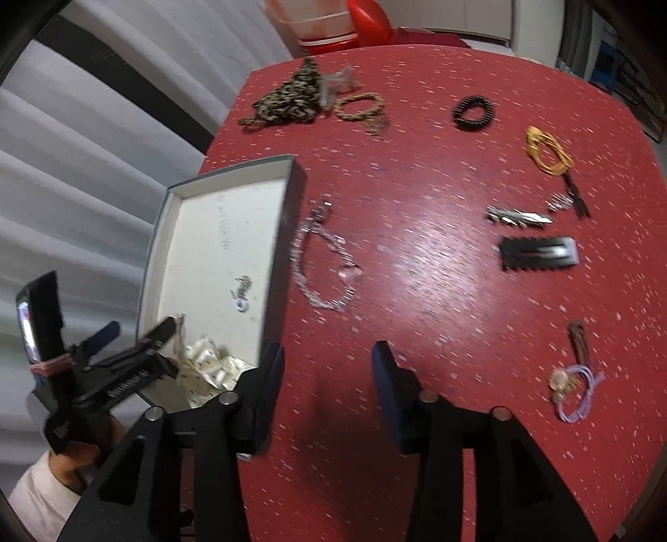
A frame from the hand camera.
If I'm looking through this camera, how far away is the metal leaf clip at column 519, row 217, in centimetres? 17.0 cm or so.
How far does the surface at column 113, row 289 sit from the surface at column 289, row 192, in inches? Estimated: 15.9 in.
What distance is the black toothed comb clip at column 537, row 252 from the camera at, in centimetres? Roughly 16.1 cm.
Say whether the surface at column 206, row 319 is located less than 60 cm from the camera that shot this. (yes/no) yes
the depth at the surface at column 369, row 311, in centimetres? Roughly 20.9 cm.
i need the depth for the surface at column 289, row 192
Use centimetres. It's 22.7 cm away.
